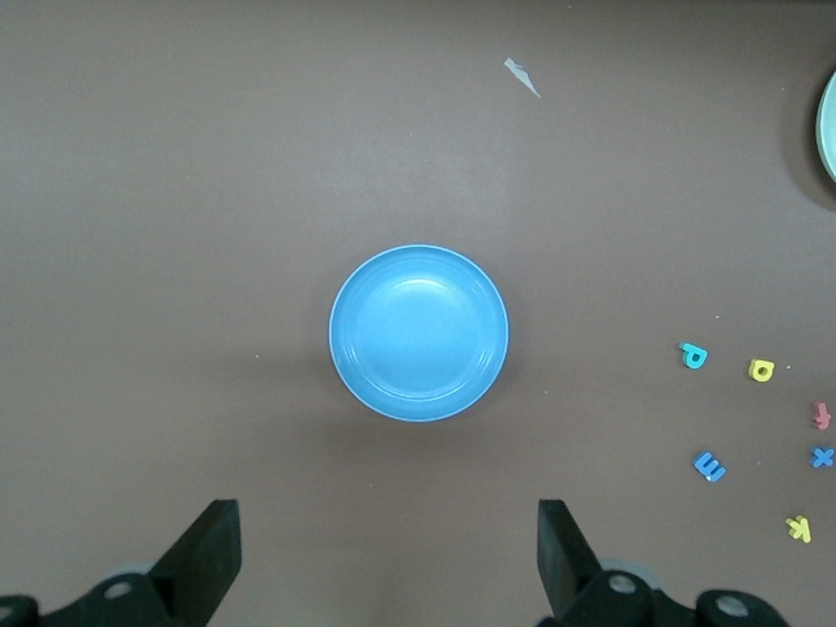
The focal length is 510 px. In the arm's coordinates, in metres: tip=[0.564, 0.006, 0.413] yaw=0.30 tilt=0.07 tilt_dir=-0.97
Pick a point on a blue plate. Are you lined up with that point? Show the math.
Blue plate: at (419, 319)
Going straight down, the gripper lands at: (406, 318)
Error right in the picture ~ 0.016 m
Error up in the picture ~ -0.002 m
Picture right, in the arm's axes = (cos(yaw), sin(yaw)) = (cos(0.30), sin(0.30)) = (0.955, 0.296)
Picture up, in the arm's axes = (-sin(yaw), cos(yaw)) = (-0.296, 0.955)
Move = error right * picture right + error up * picture up = 0.016 * (0.955, 0.296) + (-0.002) * (-0.296, 0.955) = (0.016, 0.003) m
Goal = tip + move = (0.564, 0.006) + (0.016, 0.003) = (0.580, 0.009) m
Length of the move = sqrt(0.016**2 + 0.003**2) = 0.016 m
Lined up (within 0.02 m)? 0.016 < 0.02, so yes
